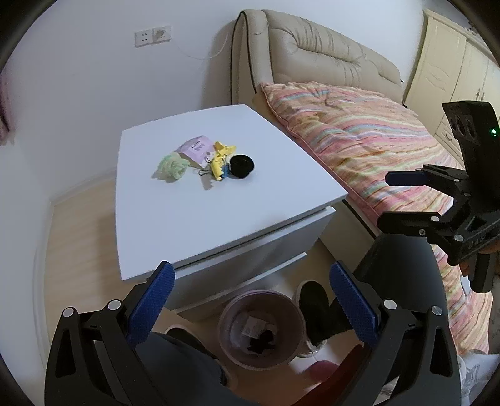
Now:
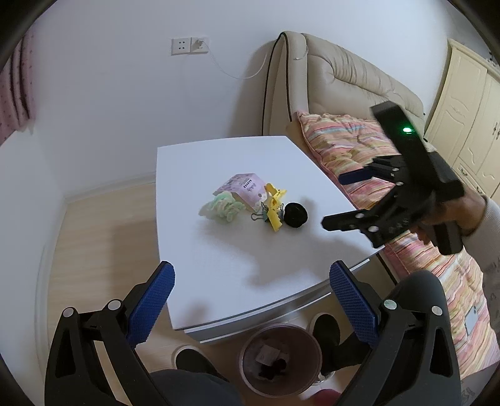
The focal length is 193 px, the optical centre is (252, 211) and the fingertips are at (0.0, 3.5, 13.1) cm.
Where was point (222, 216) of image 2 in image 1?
[170, 174]
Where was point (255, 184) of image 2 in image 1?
[204, 144]
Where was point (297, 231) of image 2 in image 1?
[244, 181]
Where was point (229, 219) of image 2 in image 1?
[176, 176]
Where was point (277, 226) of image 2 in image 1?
[218, 174]
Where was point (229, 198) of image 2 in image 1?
[175, 156]
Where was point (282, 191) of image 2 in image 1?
[230, 147]
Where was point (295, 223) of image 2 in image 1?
[241, 173]
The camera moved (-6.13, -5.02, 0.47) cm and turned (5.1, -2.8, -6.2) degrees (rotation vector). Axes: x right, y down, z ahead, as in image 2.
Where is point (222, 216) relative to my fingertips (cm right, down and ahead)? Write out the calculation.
Match in image 1: (170, 174)
Lens distortion: too large to triangulate
Depth by eye ≈ 27.4 cm
Right of the camera = (x − centre x) × depth ÷ focal length = (222 − 252) × 27.4 ÷ 193 = -4.3 cm
Down from the camera = (y − centre y) × depth ÷ focal length = (216 − 211) × 27.4 ÷ 193 = 0.7 cm
From the fingertips = (right, down, depth) − fingertips = (-4.3, 0.7, 27.4) − (0.0, 3.5, 13.1) = (-4.3, -2.8, 14.3) cm
Would closing now pinch that exact spot? no
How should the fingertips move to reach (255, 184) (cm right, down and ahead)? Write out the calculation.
Match in image 1: (204, 144)
Lens distortion: too large to triangulate
Depth by eye ≈ 31.8 cm
Right of the camera = (x − centre x) × depth ÷ focal length = (255 − 252) × 31.8 ÷ 193 = 0.5 cm
Down from the camera = (y − centre y) × depth ÷ focal length = (184 − 211) × 31.8 ÷ 193 = -4.4 cm
From the fingertips = (right, down, depth) − fingertips = (0.5, -4.4, 31.8) − (0.0, 3.5, 13.1) = (0.5, -7.9, 18.7) cm
Would closing now pinch that exact spot? no
